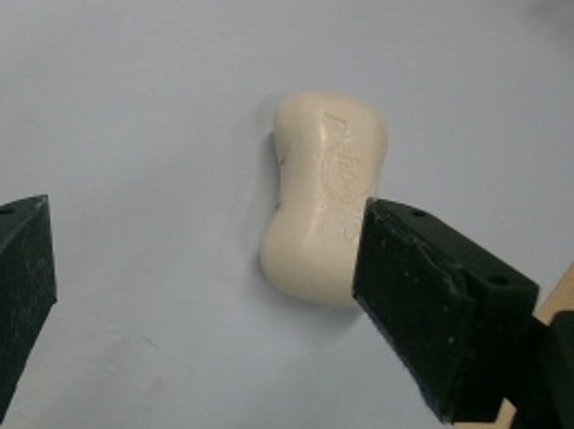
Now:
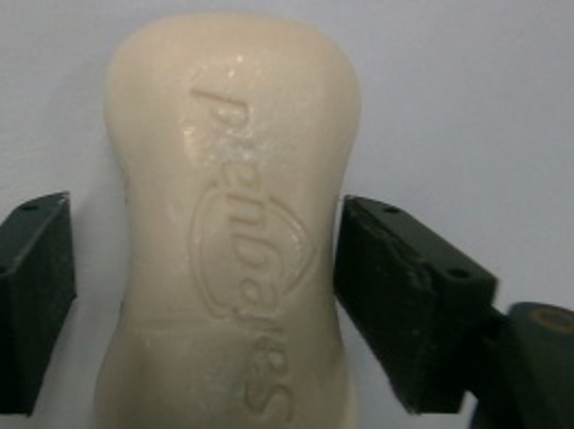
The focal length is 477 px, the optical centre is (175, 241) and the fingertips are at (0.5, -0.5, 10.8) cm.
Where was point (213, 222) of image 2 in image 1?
[332, 162]
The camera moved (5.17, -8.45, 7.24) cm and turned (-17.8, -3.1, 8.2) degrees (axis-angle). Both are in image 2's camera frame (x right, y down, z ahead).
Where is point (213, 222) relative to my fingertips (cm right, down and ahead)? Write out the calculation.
In image 1: (332, 162)
Lens distortion: small
Without the rotation = (332, 162) rotated by (17.8, 3.1, -8.2) degrees = (356, -35)
Parallax in y = -35 − 222 = -257 px
Pixels from centre = -35 − 241 = -276 px
Depth = (focal length × move down − pixels from centre × move ahead) ÷ parallax = (477 × (-8.45) − (-276) × 7.24) ÷ (-257) = (-4030.65 − (-1998.24)) ÷ (-257) = -2032.41 ÷ (-257) = 7.9 cm
Right of the camera = (x − centre x) × depth ÷ focal length = (213 − 175) × 7.9 ÷ 477 = 0.6 cm
Down from the camera = (y − centre y) × depth ÷ focal length = (222 − 241) × 7.9 ÷ 477 = -0.3 cm
From the fingertips = (right, down, depth) − fingertips = (0.6, -0.3, 7.9) − (0.5, -0.5, 10.8) = (0.1, 0.2, -2.9) cm
Is that point where the fingertips would close? maybe
